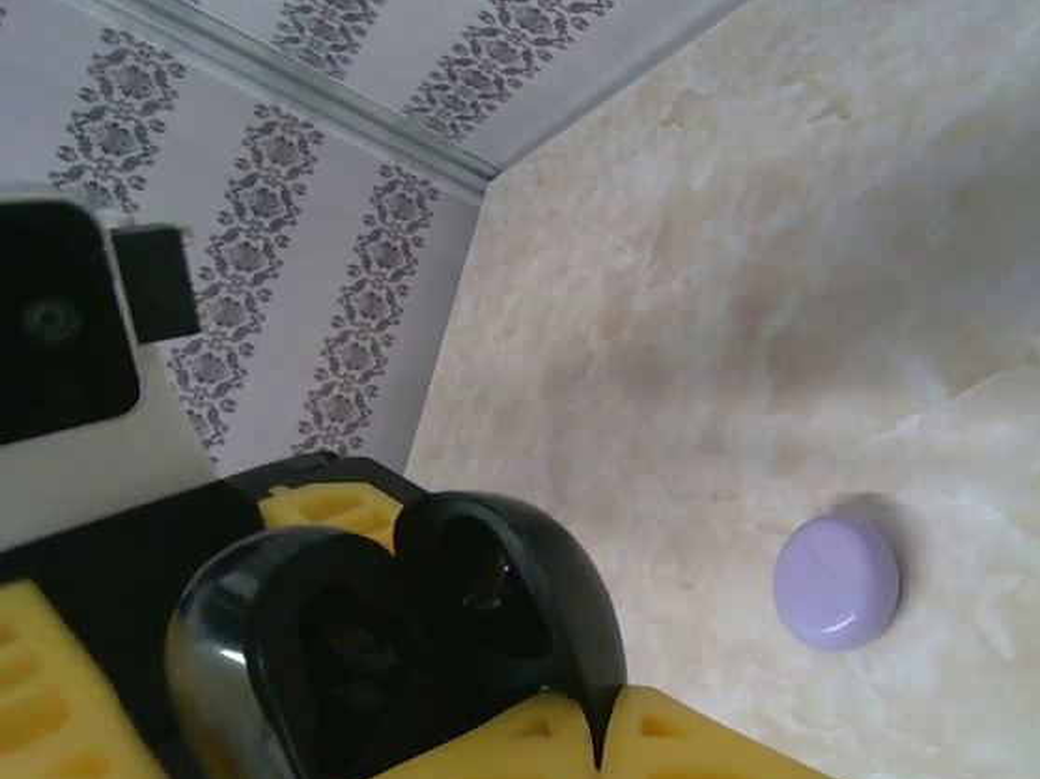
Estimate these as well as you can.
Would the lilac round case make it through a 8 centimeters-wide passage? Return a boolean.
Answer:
true
